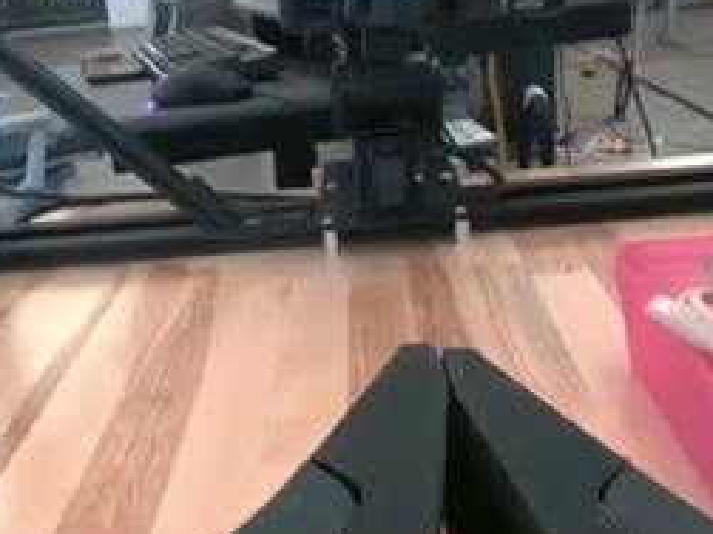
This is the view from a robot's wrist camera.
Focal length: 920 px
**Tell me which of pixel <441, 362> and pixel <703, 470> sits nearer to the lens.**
pixel <441, 362>

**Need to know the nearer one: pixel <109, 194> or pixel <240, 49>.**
pixel <109, 194>

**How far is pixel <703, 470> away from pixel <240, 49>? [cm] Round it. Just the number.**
96

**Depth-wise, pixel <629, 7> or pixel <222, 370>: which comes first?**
pixel <222, 370>

